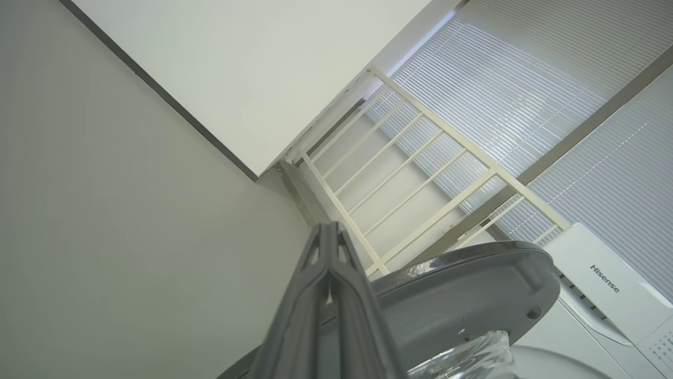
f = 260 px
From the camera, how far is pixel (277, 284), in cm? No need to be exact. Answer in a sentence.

In this image, the depth of pixel (277, 284) is roughly 97 cm.

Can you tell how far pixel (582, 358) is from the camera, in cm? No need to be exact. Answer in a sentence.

Pixel (582, 358) appears at a camera distance of 37 cm.

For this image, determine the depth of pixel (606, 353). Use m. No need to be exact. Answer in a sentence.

Along the camera's viewing axis, pixel (606, 353) is 0.35 m out.

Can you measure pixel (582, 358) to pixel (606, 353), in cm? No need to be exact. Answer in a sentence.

Going straight from pixel (582, 358) to pixel (606, 353) covers 3 cm.

